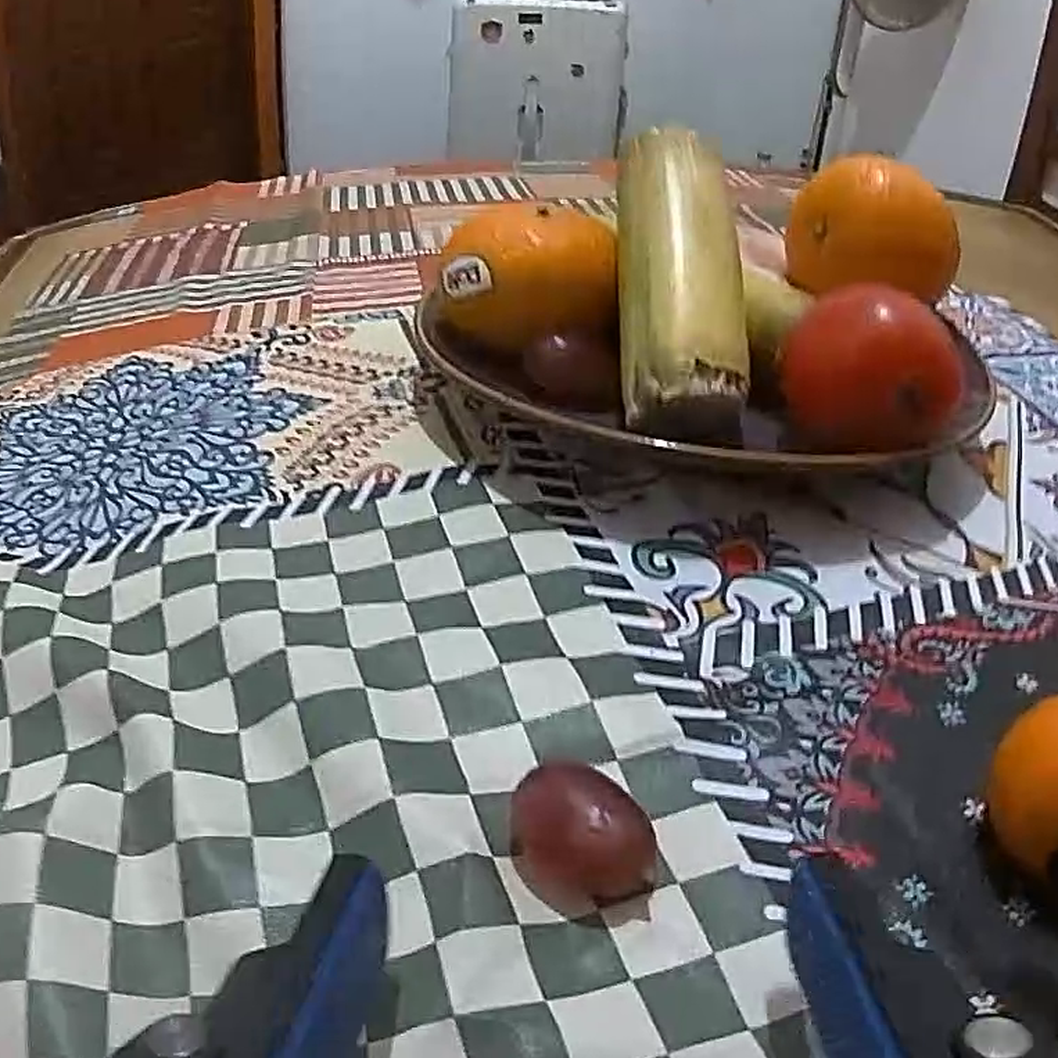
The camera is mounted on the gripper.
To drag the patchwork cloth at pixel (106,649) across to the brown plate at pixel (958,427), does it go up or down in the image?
up
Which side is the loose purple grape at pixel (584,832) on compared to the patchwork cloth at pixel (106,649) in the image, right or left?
right
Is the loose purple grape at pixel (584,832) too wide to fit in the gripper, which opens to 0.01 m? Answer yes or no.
yes
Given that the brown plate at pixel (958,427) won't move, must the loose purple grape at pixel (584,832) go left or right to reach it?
right
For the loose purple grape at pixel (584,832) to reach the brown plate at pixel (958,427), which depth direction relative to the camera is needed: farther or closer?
farther
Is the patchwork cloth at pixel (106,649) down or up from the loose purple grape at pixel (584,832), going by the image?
up
